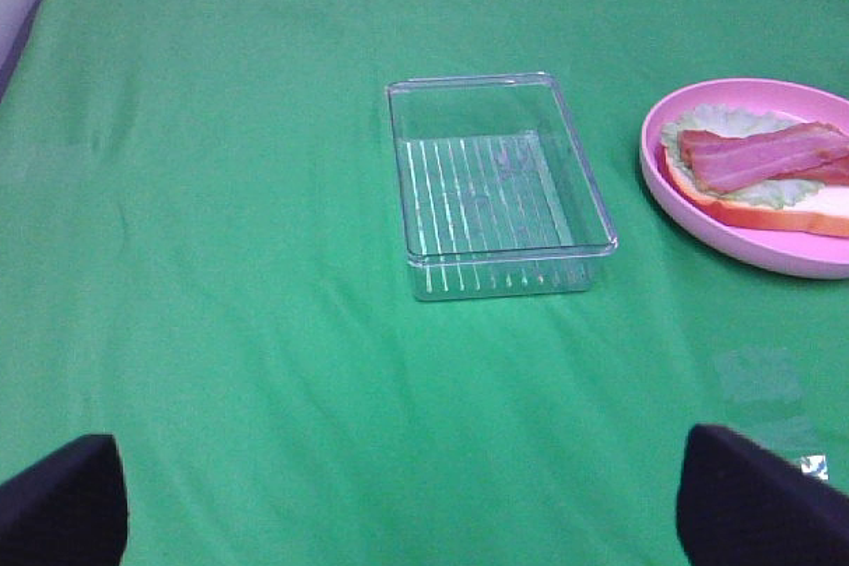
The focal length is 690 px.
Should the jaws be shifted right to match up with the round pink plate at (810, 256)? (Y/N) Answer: Y.
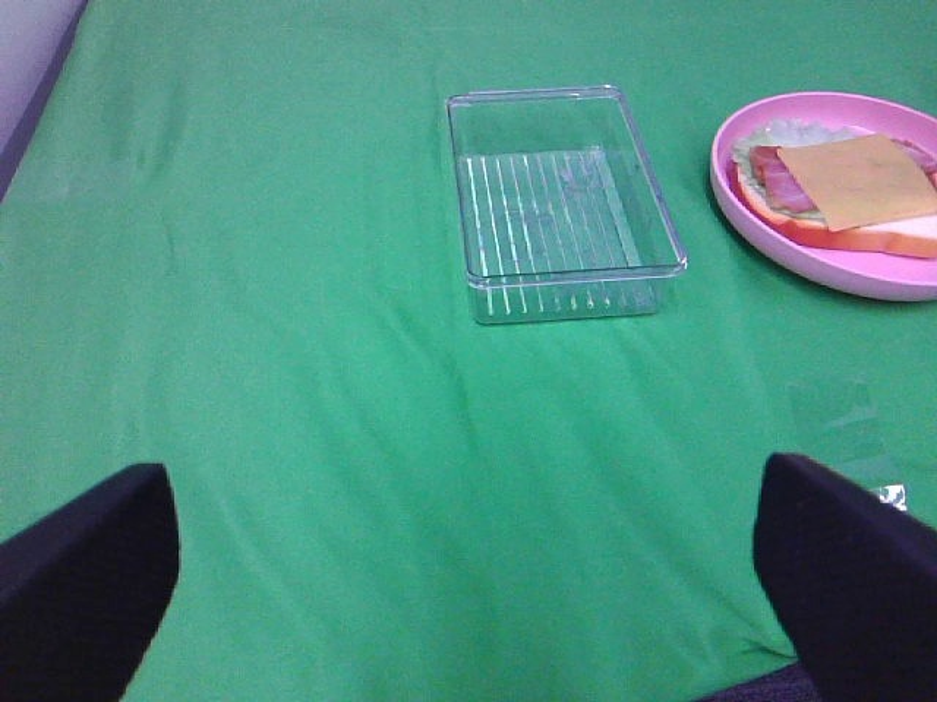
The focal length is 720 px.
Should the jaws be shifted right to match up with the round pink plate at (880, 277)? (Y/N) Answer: Y.
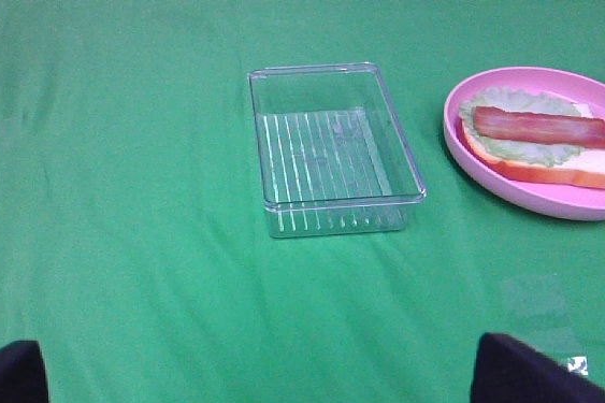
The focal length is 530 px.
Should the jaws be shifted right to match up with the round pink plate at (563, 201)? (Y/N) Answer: Y.
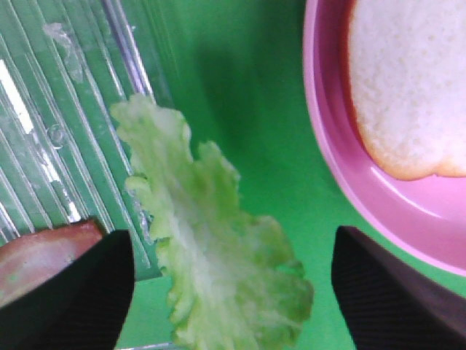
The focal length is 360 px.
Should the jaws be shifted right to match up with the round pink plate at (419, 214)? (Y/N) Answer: Y.
